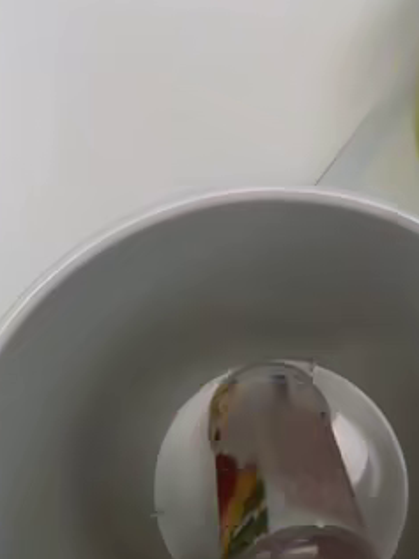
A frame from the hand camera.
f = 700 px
Query: I need to know if pixel (x=59, y=105) is closer than 20 cm to the camera. Return a boolean.
Result: false
Query: Straight-line distance, pixel (x=48, y=211) to pixel (x=133, y=103)?
Result: 9.2 cm
Query: What depth would a depth sensor at the camera report for pixel (x=312, y=271)?
Result: 27.5 cm
Query: what depth is pixel (x=48, y=211) at
Result: 45.6 cm
Query: Pixel (x=388, y=298) — depth?
Result: 27.2 cm
Query: What's the distance from my viewpoint to pixel (x=38, y=552)?
Result: 26.7 cm
Query: I'm checking: pixel (x=20, y=184) further than 80 cm from the camera? Return a boolean.
Result: false
Query: Quick check: how far is pixel (x=312, y=271) from pixel (x=59, y=105)?
Result: 27.0 cm
